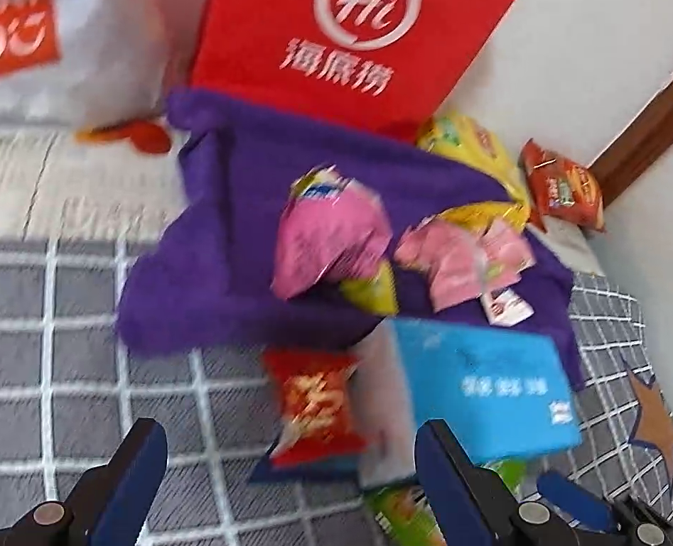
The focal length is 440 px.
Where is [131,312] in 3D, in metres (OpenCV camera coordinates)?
(-0.105, 0.019, 0.206)

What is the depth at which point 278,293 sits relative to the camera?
0.787 feet

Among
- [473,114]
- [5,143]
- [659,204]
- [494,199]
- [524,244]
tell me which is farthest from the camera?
[659,204]

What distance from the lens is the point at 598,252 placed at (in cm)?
72.2

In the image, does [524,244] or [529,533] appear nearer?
[529,533]

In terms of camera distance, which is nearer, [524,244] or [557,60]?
[524,244]

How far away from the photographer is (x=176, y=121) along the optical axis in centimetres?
31.3

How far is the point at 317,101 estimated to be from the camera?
370 mm

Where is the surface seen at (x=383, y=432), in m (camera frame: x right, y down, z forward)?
(0.026, 0.085, 0.224)

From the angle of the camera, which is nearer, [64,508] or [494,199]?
[64,508]

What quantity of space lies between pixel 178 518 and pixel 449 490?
15.1 cm

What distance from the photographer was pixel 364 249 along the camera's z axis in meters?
0.268

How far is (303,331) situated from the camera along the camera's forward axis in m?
0.246

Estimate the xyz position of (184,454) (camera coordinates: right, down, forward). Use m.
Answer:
(-0.076, 0.091, 0.198)

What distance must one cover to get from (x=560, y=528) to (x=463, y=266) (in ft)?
0.853

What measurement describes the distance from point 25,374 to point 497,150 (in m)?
0.552

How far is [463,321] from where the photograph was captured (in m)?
0.330

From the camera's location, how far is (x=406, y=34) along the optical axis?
330mm

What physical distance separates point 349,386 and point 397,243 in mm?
148

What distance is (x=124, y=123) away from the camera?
325mm

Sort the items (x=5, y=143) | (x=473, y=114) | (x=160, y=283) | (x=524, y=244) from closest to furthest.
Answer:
(x=160, y=283), (x=5, y=143), (x=524, y=244), (x=473, y=114)

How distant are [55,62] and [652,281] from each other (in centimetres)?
84.2

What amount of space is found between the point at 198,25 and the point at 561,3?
428 mm
